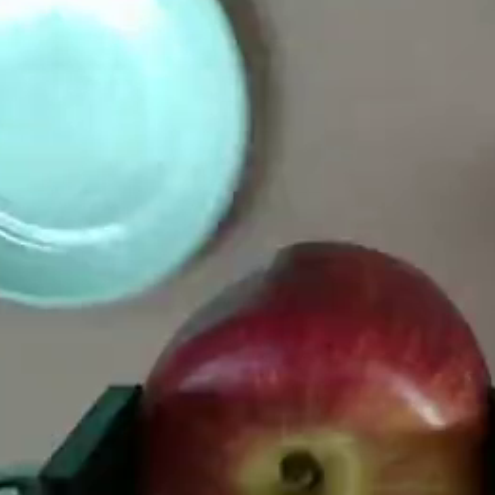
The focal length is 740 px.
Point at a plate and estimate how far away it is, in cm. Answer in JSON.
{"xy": [33, 74], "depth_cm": 34.1}
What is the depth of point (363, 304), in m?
0.13
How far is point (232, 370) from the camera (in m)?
0.13
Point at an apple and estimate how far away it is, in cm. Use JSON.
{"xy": [313, 416], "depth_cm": 12.3}
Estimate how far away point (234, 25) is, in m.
0.33
